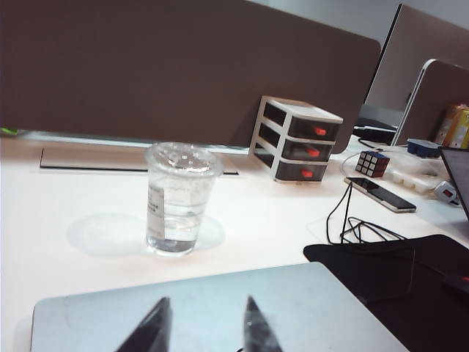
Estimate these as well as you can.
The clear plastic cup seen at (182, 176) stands 12.7 centimeters high.
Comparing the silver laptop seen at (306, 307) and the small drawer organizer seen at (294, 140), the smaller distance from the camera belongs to the silver laptop.
